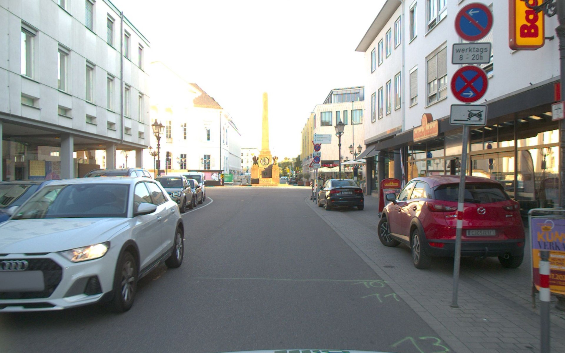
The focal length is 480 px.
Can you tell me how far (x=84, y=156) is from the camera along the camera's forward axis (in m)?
39.7

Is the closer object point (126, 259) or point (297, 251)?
point (126, 259)

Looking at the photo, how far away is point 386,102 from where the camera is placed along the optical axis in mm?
30754

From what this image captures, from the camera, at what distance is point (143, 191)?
654 cm

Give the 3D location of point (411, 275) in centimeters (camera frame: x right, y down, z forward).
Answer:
(195, 152, 741)

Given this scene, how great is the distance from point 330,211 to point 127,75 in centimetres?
1877

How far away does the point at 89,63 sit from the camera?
26039 mm

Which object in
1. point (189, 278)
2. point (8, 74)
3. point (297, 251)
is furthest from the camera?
point (8, 74)

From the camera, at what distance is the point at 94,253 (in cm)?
526

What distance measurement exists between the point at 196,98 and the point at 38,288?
77233mm

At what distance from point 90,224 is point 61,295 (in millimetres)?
859

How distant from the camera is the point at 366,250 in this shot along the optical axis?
1009 cm

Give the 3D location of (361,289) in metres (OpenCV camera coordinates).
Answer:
(1.03, 1.53, 6.56)

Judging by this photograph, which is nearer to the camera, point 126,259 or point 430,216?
point 126,259

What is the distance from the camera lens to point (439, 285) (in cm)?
681

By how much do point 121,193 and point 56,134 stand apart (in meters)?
18.0

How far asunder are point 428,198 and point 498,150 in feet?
28.0

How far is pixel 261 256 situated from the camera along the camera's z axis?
29.8 feet

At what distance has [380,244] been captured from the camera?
10.8 metres

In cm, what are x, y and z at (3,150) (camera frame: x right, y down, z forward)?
(-1096, -85, 1837)

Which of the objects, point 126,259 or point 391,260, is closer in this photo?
point 126,259

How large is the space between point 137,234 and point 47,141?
82.5 feet

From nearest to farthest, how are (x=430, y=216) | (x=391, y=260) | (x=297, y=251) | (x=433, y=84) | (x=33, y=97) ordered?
(x=430, y=216)
(x=391, y=260)
(x=297, y=251)
(x=33, y=97)
(x=433, y=84)
